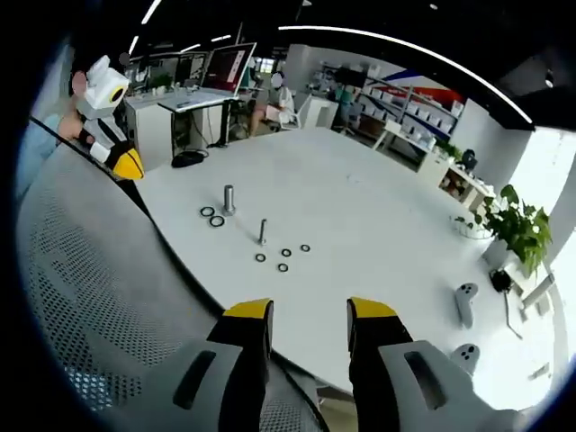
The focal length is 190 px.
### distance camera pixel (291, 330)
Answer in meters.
Pixel (291, 330) sits about 0.244 m away.

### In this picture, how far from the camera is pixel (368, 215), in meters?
Somewhere near 0.523 m.

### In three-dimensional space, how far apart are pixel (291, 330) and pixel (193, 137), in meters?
I'd say 2.769 m.

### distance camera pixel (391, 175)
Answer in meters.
0.856 m or so.

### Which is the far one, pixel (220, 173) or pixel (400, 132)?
That's pixel (400, 132).

